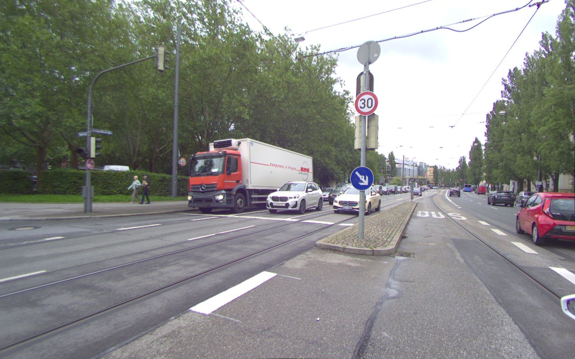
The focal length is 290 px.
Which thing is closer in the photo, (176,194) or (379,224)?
(379,224)

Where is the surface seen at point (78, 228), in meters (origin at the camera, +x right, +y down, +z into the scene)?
(-5.84, 1.25, 8.16)

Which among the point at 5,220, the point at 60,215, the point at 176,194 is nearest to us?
the point at 5,220

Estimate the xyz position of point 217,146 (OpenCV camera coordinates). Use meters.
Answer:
(-3.92, -1.84, 16.11)

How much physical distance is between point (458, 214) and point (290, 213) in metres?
9.03

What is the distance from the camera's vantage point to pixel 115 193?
18.3 meters

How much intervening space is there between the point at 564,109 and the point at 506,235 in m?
35.9

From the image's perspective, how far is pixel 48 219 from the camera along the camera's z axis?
988 cm

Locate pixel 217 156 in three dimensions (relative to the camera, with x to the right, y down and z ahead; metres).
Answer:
(-3.89, -1.31, 15.85)

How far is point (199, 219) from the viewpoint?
34.7 ft

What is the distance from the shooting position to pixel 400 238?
813 centimetres

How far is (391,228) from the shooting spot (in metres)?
9.06

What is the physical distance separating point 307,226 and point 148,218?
18.3 ft

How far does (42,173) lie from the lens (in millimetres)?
20340

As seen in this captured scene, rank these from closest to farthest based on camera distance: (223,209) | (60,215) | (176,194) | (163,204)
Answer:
(60,215) < (223,209) < (163,204) < (176,194)

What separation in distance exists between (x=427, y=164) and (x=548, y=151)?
4445 centimetres

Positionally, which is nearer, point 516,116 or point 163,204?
point 163,204

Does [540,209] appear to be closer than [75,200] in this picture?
Yes

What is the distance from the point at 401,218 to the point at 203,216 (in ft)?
25.2

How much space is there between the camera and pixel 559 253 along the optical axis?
22.7 feet

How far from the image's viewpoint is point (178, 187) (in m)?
23.3

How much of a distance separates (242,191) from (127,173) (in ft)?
37.4

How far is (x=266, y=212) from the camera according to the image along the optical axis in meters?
13.5
